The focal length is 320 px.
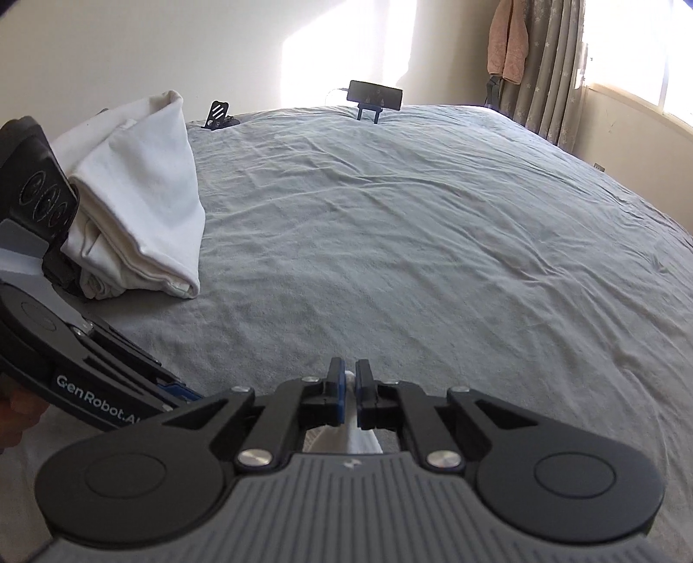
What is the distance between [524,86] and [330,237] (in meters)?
2.37

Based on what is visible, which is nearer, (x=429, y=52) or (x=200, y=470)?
(x=200, y=470)

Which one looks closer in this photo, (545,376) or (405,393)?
(405,393)

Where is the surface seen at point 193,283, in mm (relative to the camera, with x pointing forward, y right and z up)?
(257, -135, 4)

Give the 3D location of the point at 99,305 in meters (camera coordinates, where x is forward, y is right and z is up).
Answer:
(0.239, -0.239, -0.017)

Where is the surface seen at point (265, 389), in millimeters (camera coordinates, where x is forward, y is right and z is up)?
(207, -57, -69)

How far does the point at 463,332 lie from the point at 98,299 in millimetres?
339

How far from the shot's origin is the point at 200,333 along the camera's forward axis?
0.23 m

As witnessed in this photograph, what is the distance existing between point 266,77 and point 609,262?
1.63 metres

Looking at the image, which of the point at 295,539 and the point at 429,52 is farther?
the point at 429,52

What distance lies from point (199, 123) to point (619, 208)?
118.1cm

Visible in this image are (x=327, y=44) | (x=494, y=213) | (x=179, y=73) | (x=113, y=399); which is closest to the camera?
(x=113, y=399)

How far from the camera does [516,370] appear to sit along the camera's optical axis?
23.2 cm

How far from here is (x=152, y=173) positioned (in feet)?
0.79

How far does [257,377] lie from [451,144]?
770 millimetres

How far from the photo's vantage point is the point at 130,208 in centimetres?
21.3

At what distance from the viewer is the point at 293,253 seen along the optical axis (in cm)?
32.4

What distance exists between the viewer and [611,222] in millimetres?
527

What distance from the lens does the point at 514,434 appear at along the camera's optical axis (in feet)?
0.20

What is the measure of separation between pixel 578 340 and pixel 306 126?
28.81 inches

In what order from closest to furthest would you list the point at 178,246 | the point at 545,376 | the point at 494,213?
the point at 545,376 < the point at 178,246 < the point at 494,213

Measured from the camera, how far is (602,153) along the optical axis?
1.58 meters

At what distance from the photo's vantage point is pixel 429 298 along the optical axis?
291 millimetres
